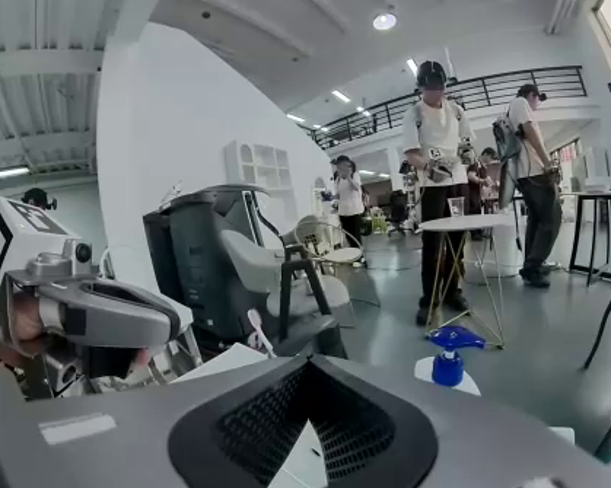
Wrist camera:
between the spot at (x=229, y=159) and the spot at (x=339, y=70) which is further from camera The spot at (x=339, y=70)
Between the spot at (x=339, y=70) and the spot at (x=435, y=211), what's the distance in m? Approximately 6.34 metres
Let me know the depth of the spot at (x=207, y=96). I need it in m. Approximately 2.48 metres
what depth is the spot at (x=433, y=147) at
I need it in m. Approximately 1.23 metres
Compared with the spot at (x=376, y=76), is the spot at (x=435, y=211) farther from the camera? Return a boolean. False
Any idea how far the spot at (x=433, y=147) is from the spot at (x=376, y=76) in m? Approximately 6.41 metres
how far away is the spot at (x=419, y=120) from the camera in this shot
I need it in m. Approximately 1.23 metres
